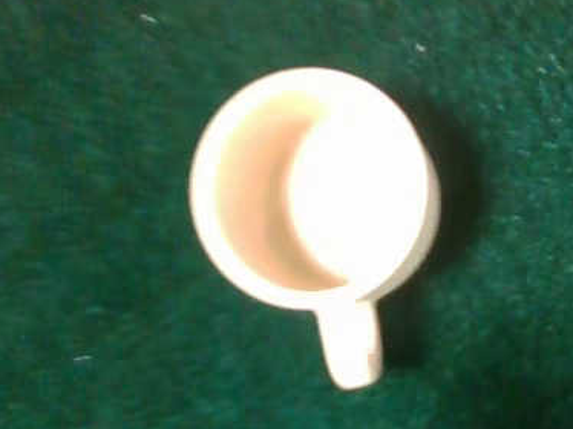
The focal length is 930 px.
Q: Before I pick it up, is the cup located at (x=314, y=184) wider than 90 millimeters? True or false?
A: false
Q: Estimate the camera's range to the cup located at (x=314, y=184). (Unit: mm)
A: About 193 millimeters from the camera.
